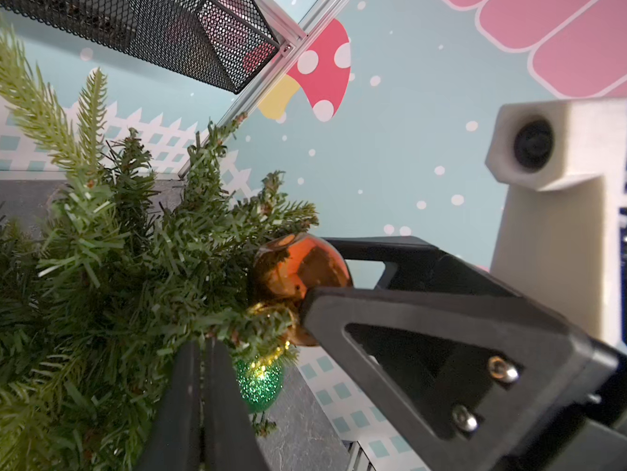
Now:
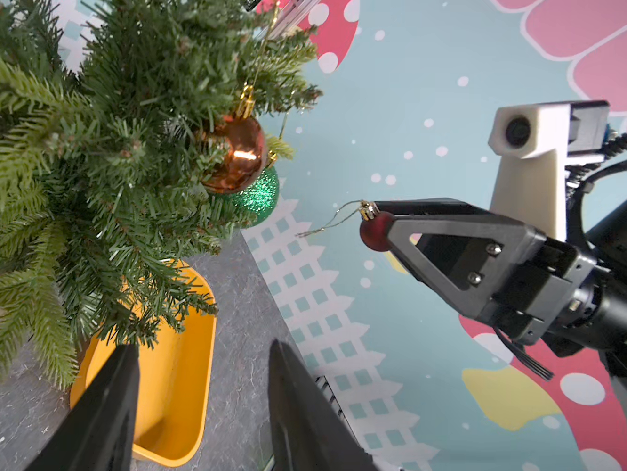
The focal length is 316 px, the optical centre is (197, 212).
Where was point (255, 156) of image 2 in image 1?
moved
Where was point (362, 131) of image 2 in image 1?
[368, 180]
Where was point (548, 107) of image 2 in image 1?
moved
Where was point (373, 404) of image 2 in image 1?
out of view
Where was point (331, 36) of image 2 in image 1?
[323, 83]
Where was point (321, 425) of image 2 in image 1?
on the gripper
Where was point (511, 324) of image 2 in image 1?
moved
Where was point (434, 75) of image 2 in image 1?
[438, 120]
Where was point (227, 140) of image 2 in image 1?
moved
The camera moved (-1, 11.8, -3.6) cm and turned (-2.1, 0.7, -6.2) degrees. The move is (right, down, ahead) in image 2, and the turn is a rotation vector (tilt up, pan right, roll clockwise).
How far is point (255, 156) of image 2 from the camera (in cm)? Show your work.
Match in image 1: it moved, so can't triangulate
Depth by eye ≈ 16.9 cm
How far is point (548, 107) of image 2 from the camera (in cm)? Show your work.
Match in image 1: it moved, so can't triangulate
Depth by eye ≈ 20.6 cm
